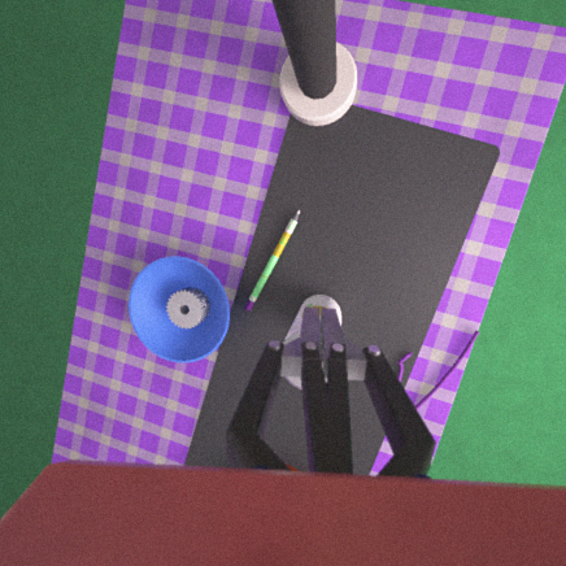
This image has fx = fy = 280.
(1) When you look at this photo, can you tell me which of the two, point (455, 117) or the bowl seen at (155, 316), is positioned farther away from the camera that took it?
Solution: That's the bowl seen at (155, 316).
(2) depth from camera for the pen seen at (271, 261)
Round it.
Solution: Looks like 14 in.
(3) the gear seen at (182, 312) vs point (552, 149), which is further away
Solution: Looks like point (552, 149).
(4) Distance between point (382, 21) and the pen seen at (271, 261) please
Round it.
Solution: About 12 in apart.
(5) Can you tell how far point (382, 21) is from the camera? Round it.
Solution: Close to 11 in.
